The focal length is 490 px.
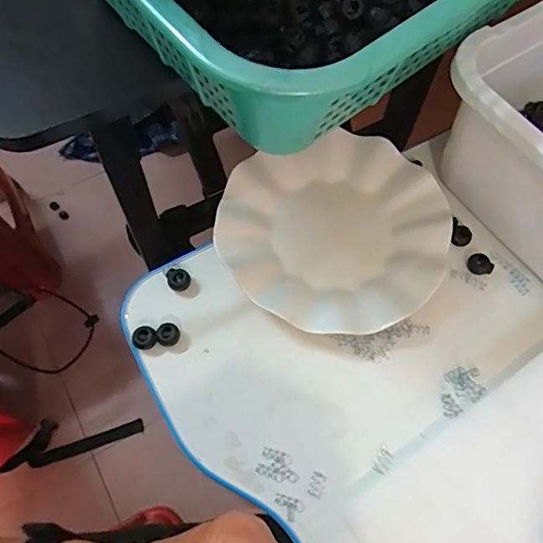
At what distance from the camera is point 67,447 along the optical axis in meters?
0.960

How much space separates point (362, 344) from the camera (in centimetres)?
38.2

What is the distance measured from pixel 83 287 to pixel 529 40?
0.995 metres

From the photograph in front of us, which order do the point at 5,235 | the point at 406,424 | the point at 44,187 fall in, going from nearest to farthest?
the point at 406,424
the point at 5,235
the point at 44,187

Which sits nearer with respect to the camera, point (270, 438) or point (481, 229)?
point (270, 438)

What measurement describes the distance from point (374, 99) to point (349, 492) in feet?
0.879

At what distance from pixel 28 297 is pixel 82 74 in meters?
0.815

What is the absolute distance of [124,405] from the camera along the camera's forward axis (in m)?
0.998

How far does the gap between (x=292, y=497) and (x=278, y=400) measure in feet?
0.213

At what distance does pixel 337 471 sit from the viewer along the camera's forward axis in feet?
1.134

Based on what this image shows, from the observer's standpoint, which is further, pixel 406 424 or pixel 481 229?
pixel 481 229

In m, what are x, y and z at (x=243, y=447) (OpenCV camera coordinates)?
(-0.020, 0.124, 0.349)

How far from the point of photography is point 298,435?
35.5cm

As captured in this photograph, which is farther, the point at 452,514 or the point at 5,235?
the point at 5,235

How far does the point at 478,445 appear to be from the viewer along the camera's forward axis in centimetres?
34.4

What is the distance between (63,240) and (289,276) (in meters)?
0.975

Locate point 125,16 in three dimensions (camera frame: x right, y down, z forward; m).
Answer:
(-0.106, -0.186, 0.360)

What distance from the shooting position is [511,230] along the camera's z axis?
40.3cm

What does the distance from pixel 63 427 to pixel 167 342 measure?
0.744 meters

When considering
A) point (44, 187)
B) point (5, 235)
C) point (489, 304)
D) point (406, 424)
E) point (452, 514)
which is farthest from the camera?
point (44, 187)

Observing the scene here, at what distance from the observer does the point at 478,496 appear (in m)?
0.332

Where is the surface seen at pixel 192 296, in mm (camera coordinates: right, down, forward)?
(-64, 20, 397)

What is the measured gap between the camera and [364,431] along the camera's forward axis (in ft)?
1.178
